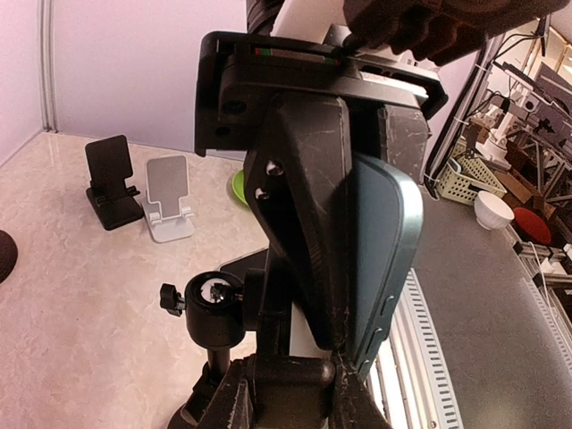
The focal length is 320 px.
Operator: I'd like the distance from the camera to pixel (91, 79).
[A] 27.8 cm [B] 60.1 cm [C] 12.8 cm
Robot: B
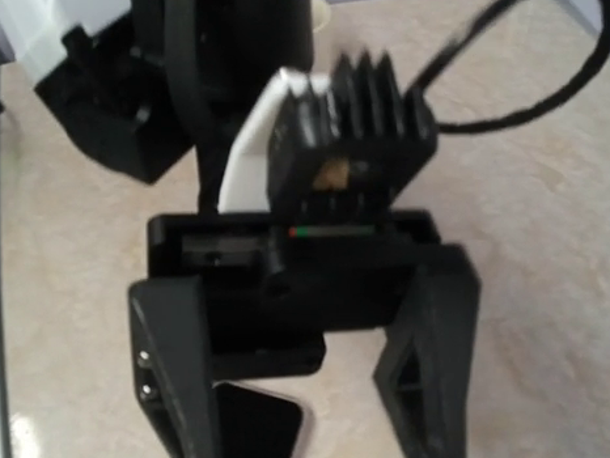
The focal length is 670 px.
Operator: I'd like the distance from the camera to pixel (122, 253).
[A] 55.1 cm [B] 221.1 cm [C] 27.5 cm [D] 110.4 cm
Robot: A
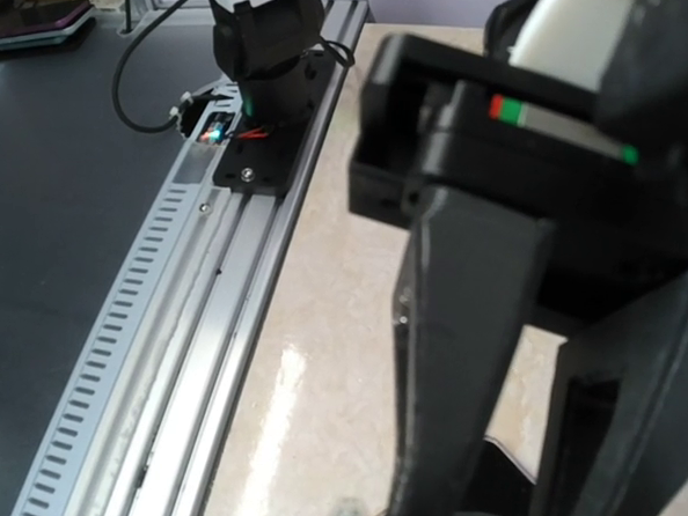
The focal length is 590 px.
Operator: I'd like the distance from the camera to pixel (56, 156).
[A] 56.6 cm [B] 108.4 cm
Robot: A
